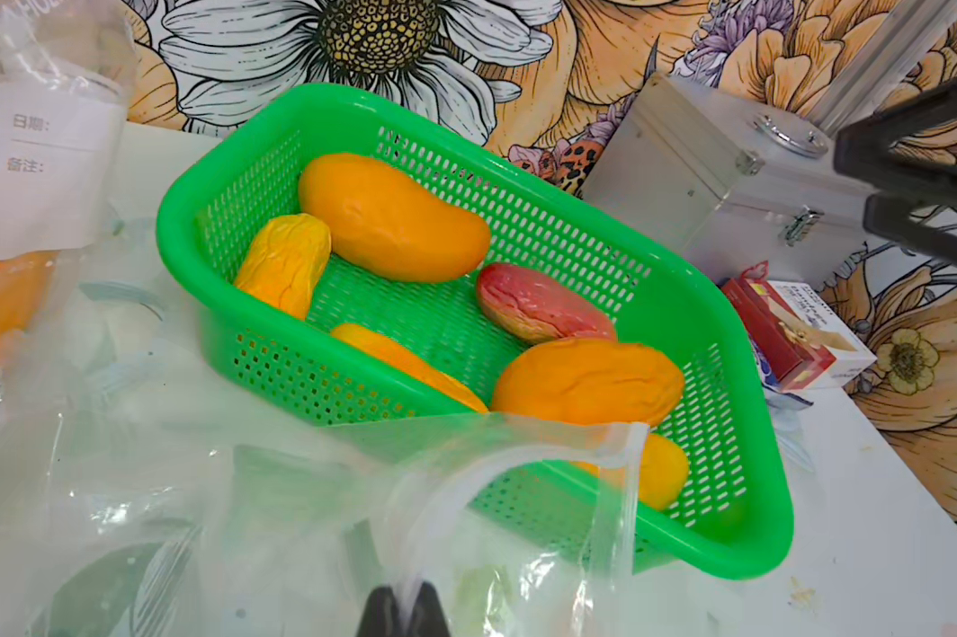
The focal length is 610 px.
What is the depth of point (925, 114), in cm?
19.2
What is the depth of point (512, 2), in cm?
53.7
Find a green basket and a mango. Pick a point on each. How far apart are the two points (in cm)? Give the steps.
Green basket: at (670, 300), depth ≈ 48.7 cm
Mango: at (418, 240), depth ≈ 44.9 cm
Difference across the image ≈ 20.8 cm
Depth difference = 48.7 − 44.9 = 3.8 cm
Distance = √(difference across the image² + depth difference²) = √(20.8² + 3.8²) = 21.1 cm
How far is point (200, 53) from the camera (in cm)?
49.2
